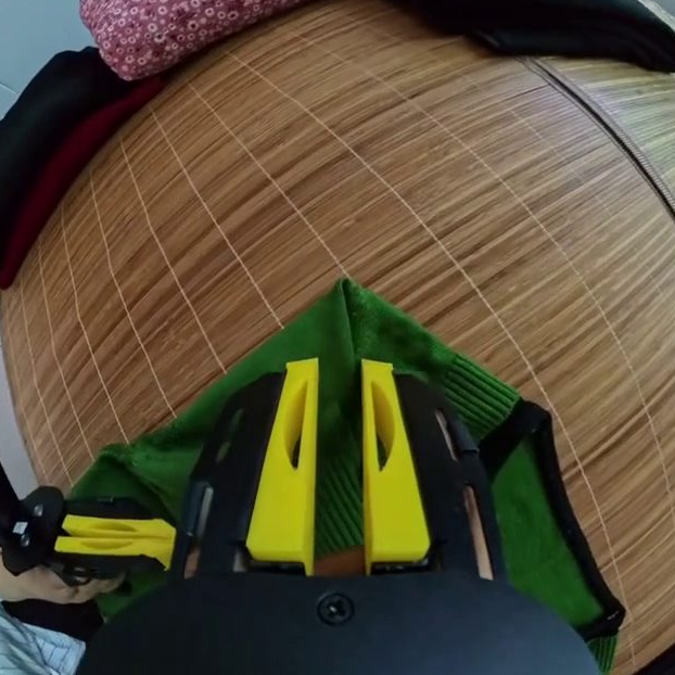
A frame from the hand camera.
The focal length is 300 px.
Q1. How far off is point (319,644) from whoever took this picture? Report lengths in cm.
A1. 3.3 cm

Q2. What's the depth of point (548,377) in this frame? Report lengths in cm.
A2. 16.9 cm

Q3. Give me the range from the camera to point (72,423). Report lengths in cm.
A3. 26.5 cm

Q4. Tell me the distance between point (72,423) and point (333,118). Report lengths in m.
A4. 0.418 m

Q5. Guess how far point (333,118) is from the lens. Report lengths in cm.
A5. 23.3 cm

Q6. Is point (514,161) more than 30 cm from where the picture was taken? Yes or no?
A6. no

